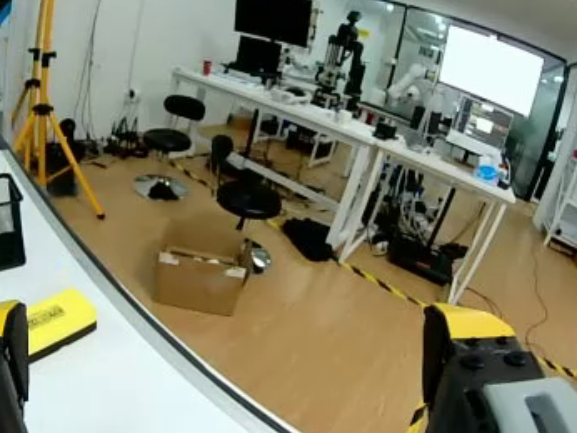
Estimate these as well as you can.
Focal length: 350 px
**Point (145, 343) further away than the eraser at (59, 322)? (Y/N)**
Y

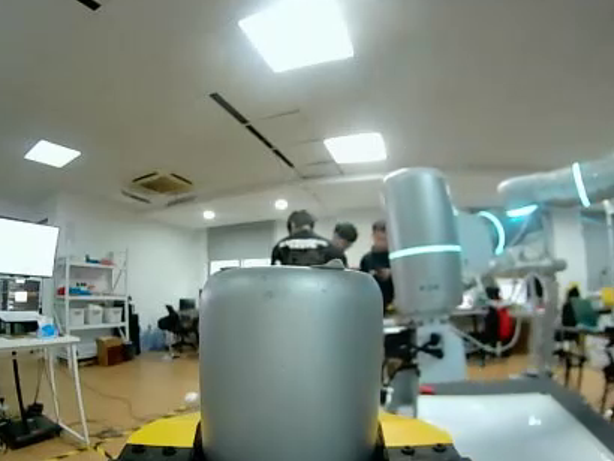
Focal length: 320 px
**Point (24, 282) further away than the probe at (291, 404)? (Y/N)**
Y

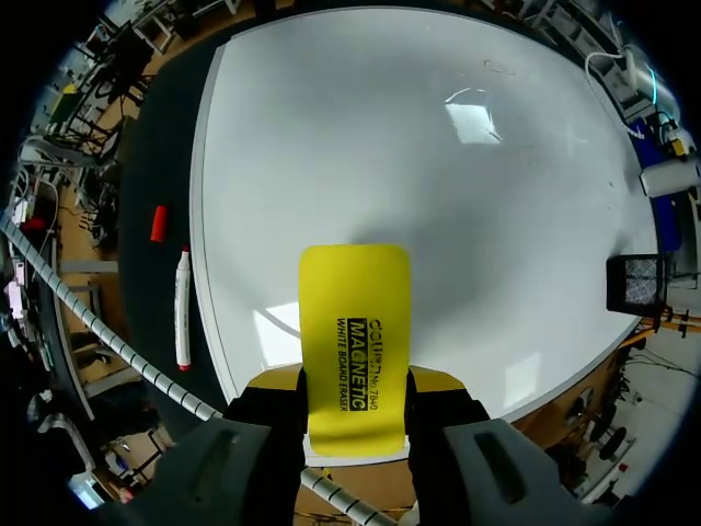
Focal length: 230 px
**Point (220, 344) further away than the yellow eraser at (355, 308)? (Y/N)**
Y

